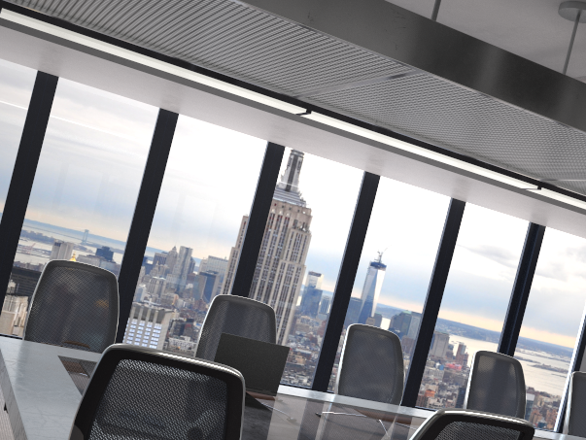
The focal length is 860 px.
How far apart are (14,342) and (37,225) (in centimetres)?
407

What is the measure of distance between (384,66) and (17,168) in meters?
5.47

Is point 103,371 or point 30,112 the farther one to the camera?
point 30,112

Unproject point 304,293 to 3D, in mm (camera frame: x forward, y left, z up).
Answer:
(9215, -126, -792)

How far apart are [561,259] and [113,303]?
694 centimetres

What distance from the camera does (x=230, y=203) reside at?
29.1ft

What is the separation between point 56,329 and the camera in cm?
474

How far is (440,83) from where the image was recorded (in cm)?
348

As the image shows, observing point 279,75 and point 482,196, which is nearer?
point 279,75

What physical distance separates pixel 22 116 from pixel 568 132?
18.8 ft

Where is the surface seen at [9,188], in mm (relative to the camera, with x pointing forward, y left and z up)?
(8086, 2580, 275)

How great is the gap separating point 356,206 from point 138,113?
250cm

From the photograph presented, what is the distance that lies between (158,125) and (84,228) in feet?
4.02

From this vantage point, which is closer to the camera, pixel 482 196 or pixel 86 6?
pixel 86 6

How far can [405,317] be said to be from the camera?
31.8 ft

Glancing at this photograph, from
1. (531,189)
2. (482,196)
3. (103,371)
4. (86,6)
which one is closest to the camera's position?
(103,371)

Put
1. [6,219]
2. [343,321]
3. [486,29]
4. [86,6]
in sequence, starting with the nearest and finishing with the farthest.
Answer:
[86,6] → [486,29] → [6,219] → [343,321]

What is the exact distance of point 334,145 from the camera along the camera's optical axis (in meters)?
7.78

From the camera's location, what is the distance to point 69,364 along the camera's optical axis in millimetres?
4072

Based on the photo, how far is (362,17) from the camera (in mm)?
3178

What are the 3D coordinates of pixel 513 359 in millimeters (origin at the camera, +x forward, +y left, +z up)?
(6116, -1599, -1013)

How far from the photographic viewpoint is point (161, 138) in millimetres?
8566

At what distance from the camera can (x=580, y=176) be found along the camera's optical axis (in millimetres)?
4749
